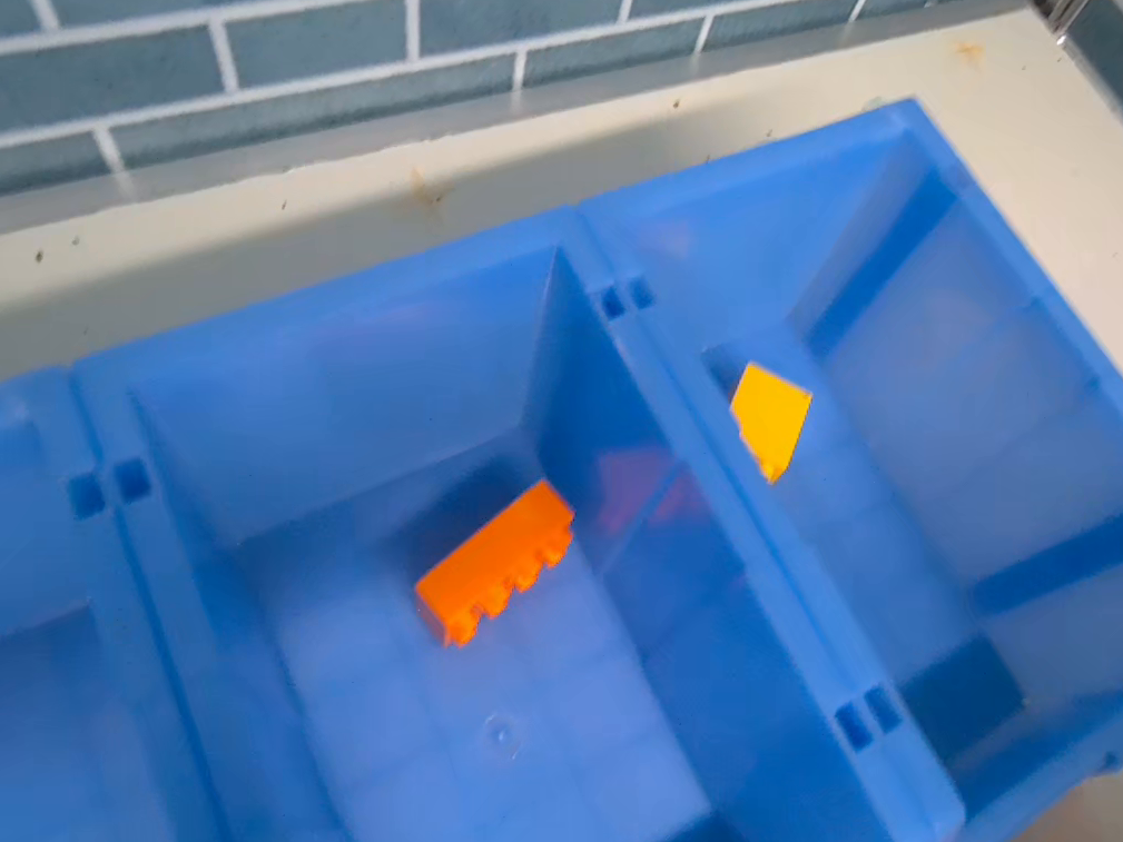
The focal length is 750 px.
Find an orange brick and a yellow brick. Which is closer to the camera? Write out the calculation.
Orange brick: pixel (493, 558), depth ≈ 27.7 cm
Yellow brick: pixel (769, 421), depth ≈ 32.9 cm
Depths: 27.7 < 32.9
Closer to the camera: orange brick
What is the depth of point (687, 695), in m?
0.272
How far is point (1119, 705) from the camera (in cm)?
27.5
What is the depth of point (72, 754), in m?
0.259
